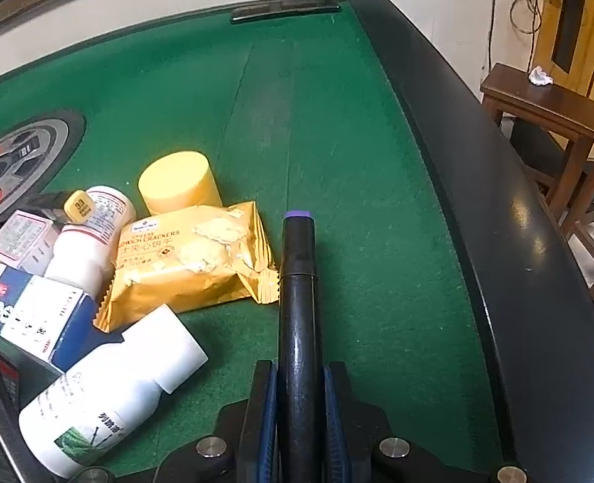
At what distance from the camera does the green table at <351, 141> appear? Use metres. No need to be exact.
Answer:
0.26 m or so.
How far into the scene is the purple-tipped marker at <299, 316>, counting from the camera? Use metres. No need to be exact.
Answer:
About 0.13 m from the camera.
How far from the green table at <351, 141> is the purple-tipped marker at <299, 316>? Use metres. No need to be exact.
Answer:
That's roughly 0.16 m.
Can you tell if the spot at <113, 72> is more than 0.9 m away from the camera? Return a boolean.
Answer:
false
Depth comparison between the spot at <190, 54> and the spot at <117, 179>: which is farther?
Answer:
The spot at <190, 54> sits farther back.
